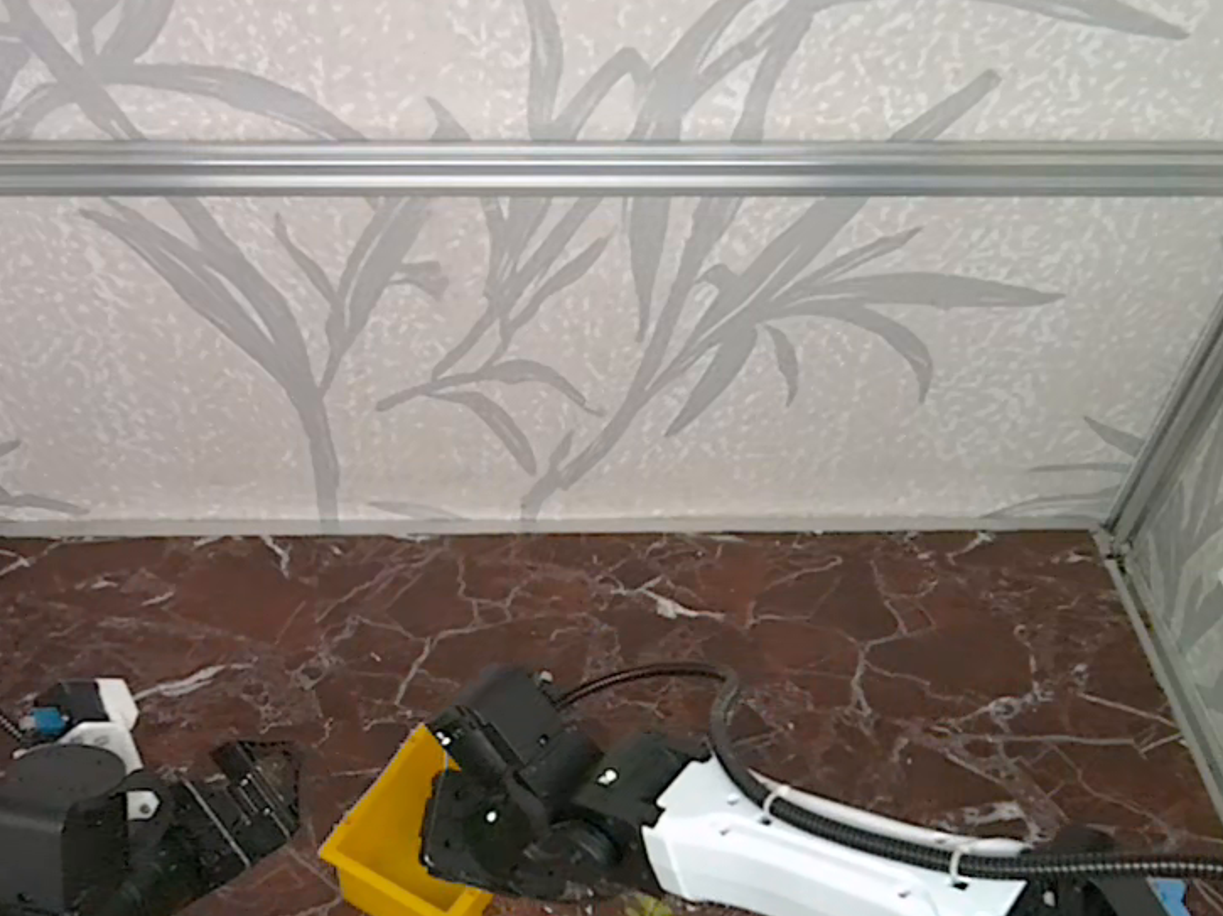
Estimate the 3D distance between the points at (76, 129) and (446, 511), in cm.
49.1
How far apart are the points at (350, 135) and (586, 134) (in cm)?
18.5
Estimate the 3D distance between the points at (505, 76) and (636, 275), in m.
0.210
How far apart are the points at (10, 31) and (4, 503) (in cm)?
49.0
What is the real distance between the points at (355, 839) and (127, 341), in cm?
50.2
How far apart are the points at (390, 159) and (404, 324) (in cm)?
15.6
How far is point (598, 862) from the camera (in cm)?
64.3
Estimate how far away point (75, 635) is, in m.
1.160
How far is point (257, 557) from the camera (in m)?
1.221
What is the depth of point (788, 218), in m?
1.031
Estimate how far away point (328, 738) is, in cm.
108.9
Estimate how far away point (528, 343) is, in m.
1.117
